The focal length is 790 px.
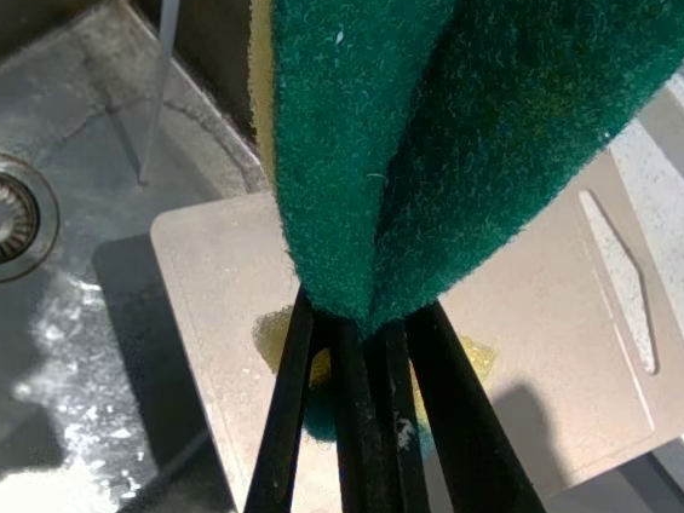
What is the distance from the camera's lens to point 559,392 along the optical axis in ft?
1.850

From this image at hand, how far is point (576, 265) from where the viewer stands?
59.7cm

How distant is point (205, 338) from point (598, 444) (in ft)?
0.966

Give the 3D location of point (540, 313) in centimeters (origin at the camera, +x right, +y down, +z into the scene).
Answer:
(14.2, 4.2, 57.6)

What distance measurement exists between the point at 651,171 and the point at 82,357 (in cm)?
49.5

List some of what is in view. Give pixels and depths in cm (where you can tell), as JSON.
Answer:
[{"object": "cutting board", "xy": [553, 349], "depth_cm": 57.0}, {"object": "yellowish stain", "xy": [271, 330]}]

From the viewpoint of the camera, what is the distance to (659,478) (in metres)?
0.639

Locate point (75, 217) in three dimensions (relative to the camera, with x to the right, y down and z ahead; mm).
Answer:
(-229, -33, 667)

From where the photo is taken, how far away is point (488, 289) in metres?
0.569

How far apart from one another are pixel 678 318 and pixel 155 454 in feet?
1.420

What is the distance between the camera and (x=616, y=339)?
59.0 centimetres

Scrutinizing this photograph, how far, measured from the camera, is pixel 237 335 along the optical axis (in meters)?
0.458

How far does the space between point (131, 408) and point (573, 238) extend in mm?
374

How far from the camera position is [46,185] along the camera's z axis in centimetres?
66.6

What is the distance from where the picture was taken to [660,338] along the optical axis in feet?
1.961
